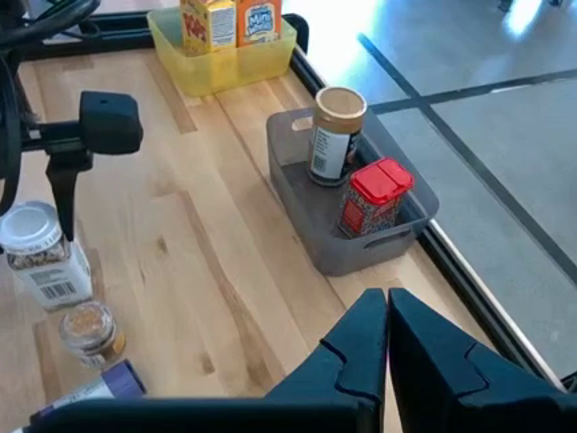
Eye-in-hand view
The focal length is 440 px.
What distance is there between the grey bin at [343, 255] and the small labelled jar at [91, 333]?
9.1 in
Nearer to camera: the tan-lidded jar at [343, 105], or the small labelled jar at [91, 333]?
The small labelled jar
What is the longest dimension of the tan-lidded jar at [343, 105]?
4.6 in
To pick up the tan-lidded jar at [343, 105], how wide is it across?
2.0 in
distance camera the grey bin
17.6 in
